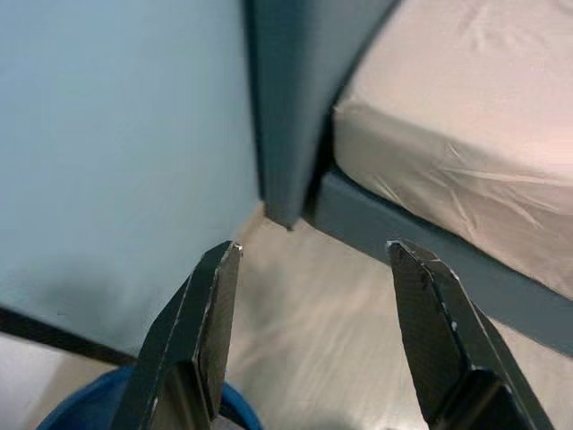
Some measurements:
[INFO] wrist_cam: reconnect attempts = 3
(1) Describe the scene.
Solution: Two dark gripper fingers reach in from the bottom over a pale floor. On the right, a mattress-like object with a light, wrinkled cover rests on a blue-grey frame, and a smooth pale blue panel fills the left. Part of a round blue object shows at the lower left, behind a gripper finger.
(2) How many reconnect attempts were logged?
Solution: The log shows 3 reconnect attempts.
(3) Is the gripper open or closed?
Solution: The gripper is open.
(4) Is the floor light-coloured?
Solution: Yes, it is.
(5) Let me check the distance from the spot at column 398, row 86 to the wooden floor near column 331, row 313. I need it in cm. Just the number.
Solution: 48.4
